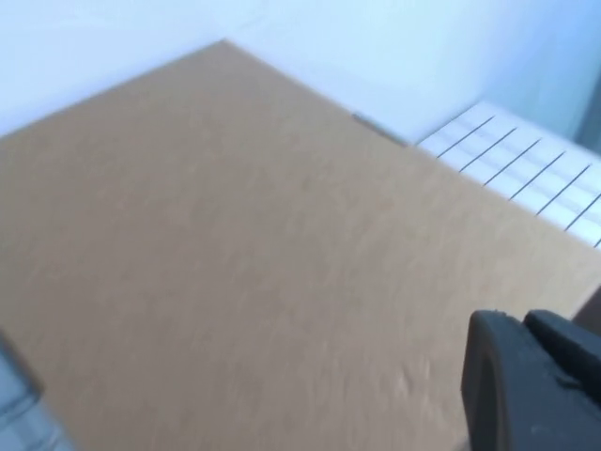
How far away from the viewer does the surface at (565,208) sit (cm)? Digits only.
71.8
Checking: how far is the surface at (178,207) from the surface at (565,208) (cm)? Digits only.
53.9
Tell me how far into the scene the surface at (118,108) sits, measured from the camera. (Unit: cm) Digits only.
44.6
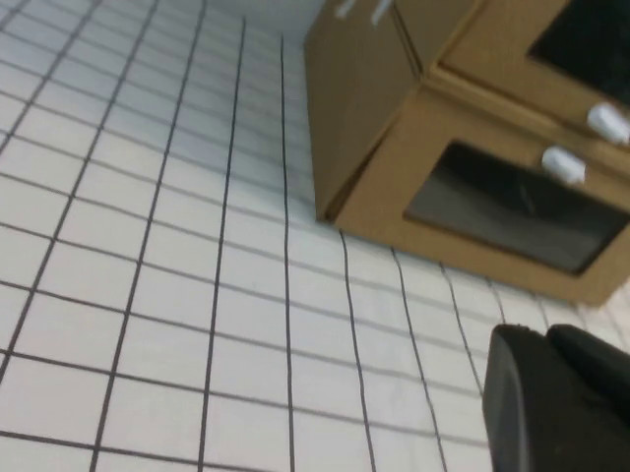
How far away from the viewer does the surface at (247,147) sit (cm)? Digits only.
48.2
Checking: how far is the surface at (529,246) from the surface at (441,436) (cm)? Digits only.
19.3
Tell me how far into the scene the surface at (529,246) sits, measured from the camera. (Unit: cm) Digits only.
48.0
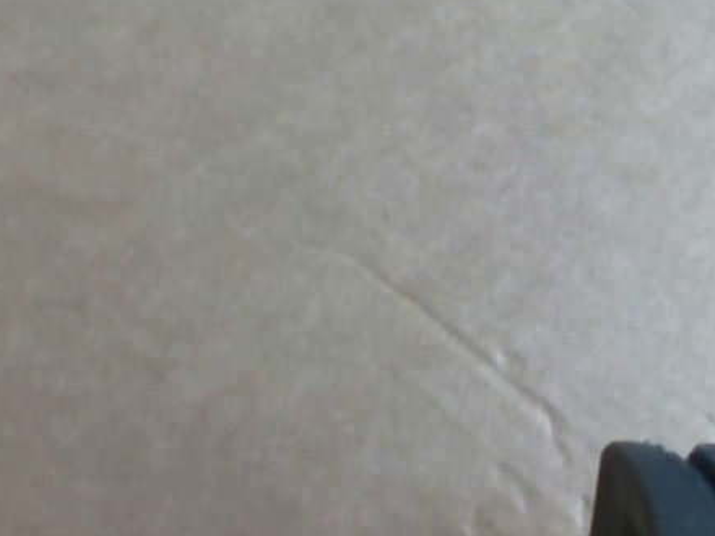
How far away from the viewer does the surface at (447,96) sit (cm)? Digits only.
18.3
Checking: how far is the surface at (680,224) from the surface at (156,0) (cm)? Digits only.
10.2
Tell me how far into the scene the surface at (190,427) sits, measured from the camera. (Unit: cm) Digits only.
13.5
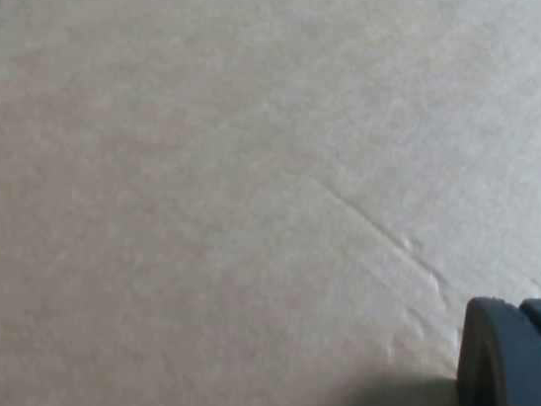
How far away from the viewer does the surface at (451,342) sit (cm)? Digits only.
13.4
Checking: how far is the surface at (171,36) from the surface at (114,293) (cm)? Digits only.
8.3
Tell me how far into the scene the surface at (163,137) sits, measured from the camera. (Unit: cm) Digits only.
15.7
